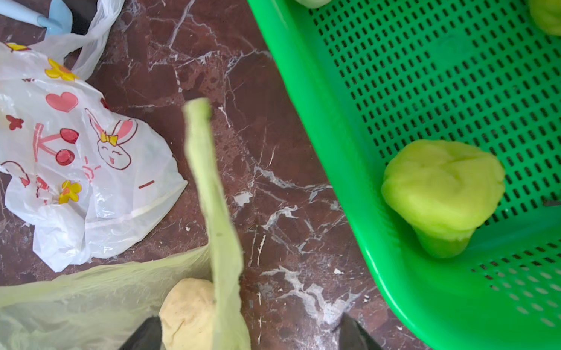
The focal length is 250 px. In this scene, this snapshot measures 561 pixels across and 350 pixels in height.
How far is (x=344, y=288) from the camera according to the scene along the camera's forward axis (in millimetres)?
255

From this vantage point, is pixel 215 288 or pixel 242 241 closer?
pixel 215 288

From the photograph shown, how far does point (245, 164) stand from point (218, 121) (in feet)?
0.19

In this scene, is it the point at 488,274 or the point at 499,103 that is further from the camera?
the point at 499,103

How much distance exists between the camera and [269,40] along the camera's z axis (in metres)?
0.18

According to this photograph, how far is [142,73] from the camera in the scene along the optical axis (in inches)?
12.41

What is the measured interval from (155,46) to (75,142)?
0.15 metres

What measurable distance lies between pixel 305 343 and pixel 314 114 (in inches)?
8.47

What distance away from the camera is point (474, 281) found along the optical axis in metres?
0.20

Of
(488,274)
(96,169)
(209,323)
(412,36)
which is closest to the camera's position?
(488,274)

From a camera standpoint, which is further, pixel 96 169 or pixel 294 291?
pixel 96 169

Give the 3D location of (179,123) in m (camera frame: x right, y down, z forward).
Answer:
(-0.126, -0.060, 0.301)

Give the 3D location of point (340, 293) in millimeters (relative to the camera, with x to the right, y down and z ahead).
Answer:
(57, 108, 255)

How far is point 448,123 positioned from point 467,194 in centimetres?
8.6

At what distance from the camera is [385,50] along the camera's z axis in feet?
0.84

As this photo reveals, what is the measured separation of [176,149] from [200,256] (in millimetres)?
124

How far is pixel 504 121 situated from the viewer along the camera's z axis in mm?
233

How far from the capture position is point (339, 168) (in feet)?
0.55

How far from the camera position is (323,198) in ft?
0.86

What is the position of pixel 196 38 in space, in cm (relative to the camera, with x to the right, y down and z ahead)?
(-10.3, -15.4, 30.2)

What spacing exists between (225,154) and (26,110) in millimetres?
219

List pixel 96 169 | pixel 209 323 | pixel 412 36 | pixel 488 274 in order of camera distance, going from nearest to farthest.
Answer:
pixel 488 274 < pixel 209 323 < pixel 412 36 < pixel 96 169

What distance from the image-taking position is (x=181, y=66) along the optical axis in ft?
1.00
